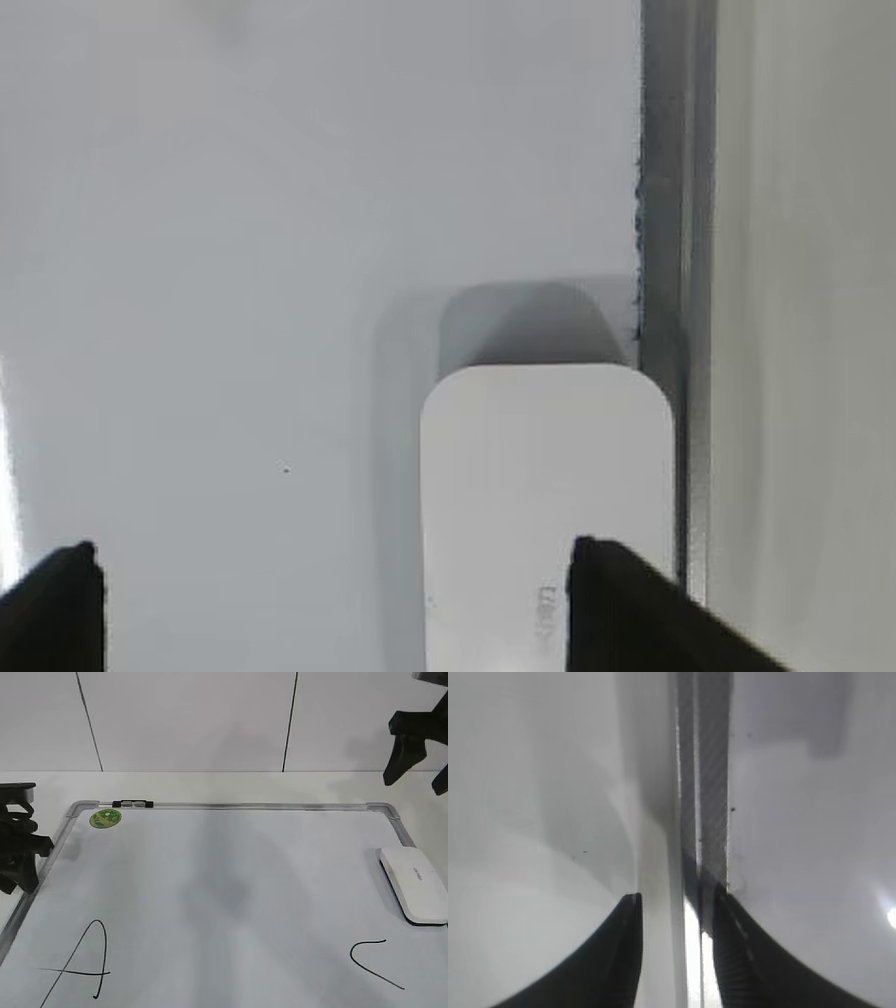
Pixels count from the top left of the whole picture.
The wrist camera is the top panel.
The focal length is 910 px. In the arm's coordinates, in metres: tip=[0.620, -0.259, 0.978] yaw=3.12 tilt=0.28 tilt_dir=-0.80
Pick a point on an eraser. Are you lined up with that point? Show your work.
Eraser: at (544, 593)
Going straight down, the gripper lands at: (423, 386)
Offset right in the picture ≈ 0.035 m
Offset up in the picture ≈ -0.049 m
Picture right, in the arm's axes = (cos(yaw), sin(yaw)) = (cos(3.12), sin(3.12)) = (-1.000, 0.022)
Picture up, in the arm's axes = (-sin(yaw), cos(yaw)) = (-0.022, -1.000)
Move = offset right * picture right + offset up * picture up = 0.035 * (-1.000, 0.022) + (-0.049) * (-0.022, -1.000) = (-0.034, 0.050) m
Goal = tip + move = (0.620, -0.259) + (-0.034, 0.050) = (0.586, -0.209) m
Distance to move = sqrt((-0.034)^2 + 0.050^2) = 0.060 m
Lined up (within 0.02 m)? 0.060 >= 0.02, so no
